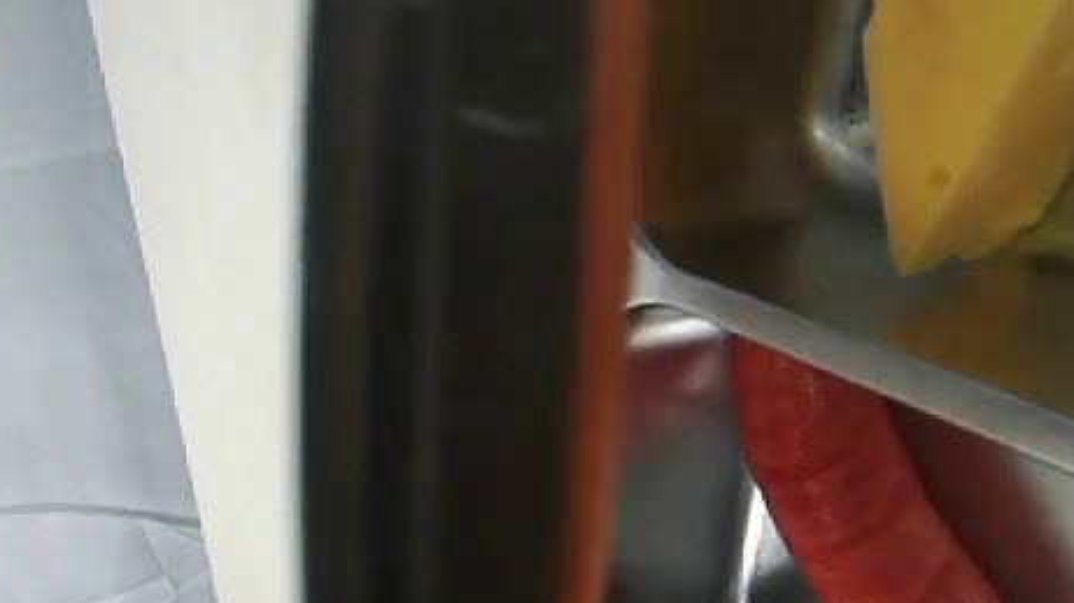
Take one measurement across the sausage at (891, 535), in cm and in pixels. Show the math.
True span: about 2.6 cm
Edges: (812, 586), (934, 508)
Span in pixels = sqrt((934 - 812)^2 + (586 - 508)^2) = 145 px
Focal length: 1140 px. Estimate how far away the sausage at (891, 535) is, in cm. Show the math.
Distance from the camera = focal length * true span / span in pixels = 1140 * 2.6 / 145 = 20.4 cm
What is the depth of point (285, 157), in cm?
41.3
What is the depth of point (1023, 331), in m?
0.165
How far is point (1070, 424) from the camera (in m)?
0.148
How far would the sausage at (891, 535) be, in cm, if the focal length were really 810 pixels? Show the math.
Distance from the camera = focal length * true span / span in pixels = 810 * 2.6 / 145 = 14.5 cm
